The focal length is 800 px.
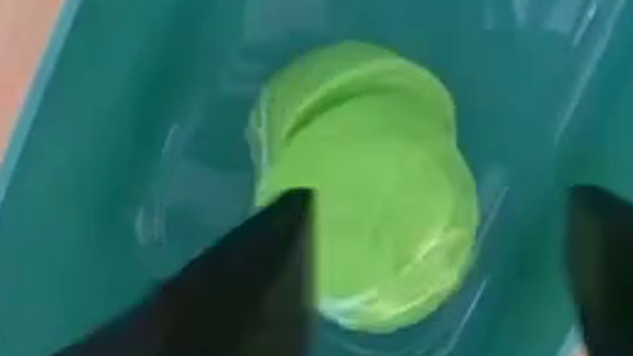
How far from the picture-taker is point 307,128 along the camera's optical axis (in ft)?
0.44

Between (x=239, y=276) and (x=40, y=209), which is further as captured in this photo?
(x=40, y=209)

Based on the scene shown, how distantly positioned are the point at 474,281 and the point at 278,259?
11.3 cm

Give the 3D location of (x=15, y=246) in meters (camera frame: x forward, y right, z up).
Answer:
(0.140, -0.051, -0.011)

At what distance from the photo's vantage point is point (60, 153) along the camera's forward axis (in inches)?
5.64

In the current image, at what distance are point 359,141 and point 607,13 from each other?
0.07 meters

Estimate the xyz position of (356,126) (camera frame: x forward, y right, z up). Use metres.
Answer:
(0.132, 0.007, 0.009)

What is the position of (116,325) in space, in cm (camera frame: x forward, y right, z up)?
(7.0, -1.7, -1.2)

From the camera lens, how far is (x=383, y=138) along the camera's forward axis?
5.16 inches

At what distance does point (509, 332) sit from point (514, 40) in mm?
64

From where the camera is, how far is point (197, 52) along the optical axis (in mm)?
176

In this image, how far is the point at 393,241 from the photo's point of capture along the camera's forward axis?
0.422ft

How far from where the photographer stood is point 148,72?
0.543 ft

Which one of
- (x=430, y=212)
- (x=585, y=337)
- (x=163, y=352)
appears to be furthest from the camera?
(x=430, y=212)

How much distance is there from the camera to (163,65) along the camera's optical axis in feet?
0.56

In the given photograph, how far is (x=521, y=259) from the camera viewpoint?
7.24 inches

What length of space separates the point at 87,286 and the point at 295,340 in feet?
0.29

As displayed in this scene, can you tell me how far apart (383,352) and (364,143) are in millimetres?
77

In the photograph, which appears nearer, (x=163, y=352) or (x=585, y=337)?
(x=163, y=352)

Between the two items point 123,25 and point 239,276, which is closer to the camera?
point 239,276

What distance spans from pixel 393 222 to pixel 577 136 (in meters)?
0.07

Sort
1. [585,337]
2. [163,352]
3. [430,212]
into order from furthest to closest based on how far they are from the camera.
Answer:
[430,212], [585,337], [163,352]

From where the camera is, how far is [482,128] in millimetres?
176
